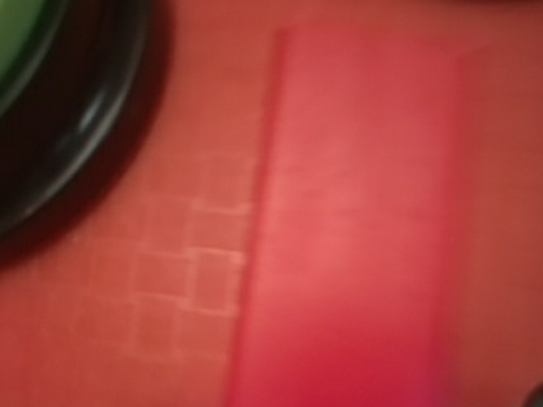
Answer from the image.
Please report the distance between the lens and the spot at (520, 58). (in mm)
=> 96 millimetres.
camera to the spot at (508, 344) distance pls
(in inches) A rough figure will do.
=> 3 inches.
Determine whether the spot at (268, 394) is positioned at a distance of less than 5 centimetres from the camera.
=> Nope.
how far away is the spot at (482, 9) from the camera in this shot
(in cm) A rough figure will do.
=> 10 centimetres.
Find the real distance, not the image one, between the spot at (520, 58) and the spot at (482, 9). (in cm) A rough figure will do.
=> 1 centimetre.
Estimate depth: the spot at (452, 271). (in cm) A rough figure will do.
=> 9 centimetres.
